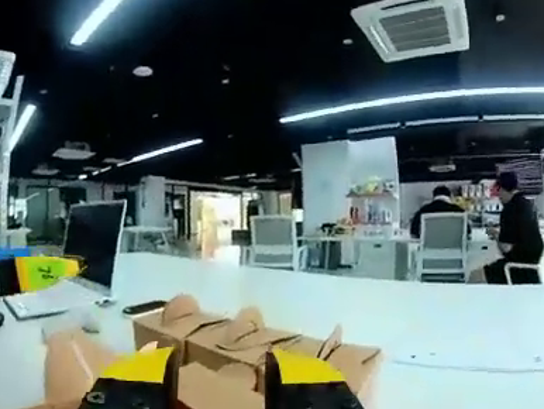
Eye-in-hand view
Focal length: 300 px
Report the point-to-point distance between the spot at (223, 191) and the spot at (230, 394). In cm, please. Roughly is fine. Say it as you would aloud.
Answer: Five hundred nine centimetres.
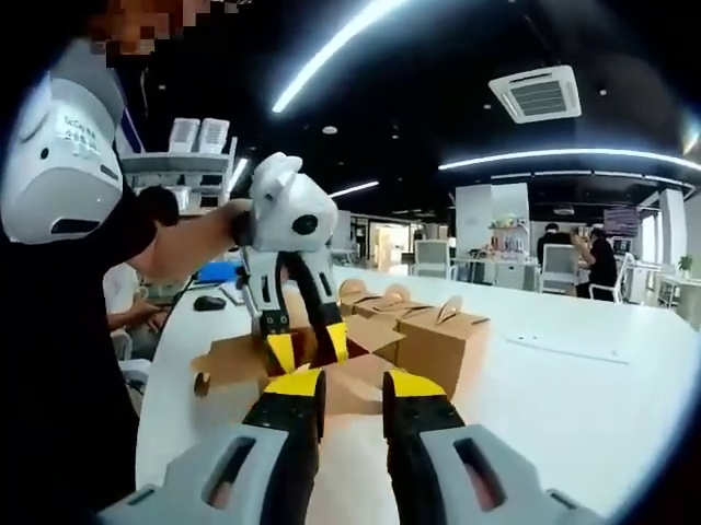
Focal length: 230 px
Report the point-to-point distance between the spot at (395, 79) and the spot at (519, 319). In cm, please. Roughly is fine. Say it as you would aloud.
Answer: Two hundred forty-three centimetres.
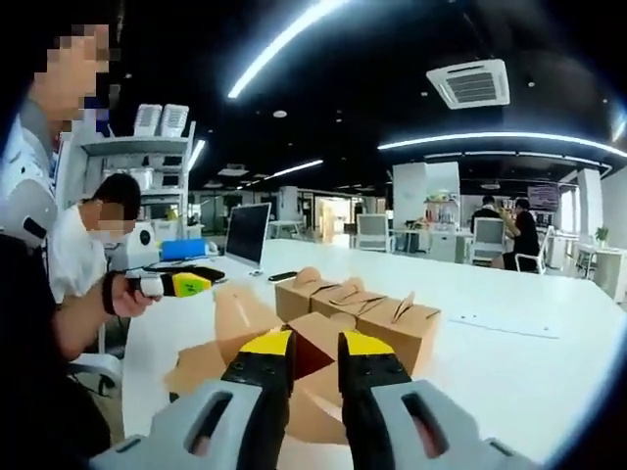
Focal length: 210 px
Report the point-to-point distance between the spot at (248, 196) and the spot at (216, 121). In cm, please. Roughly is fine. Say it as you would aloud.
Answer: Two hundred sixty-four centimetres.
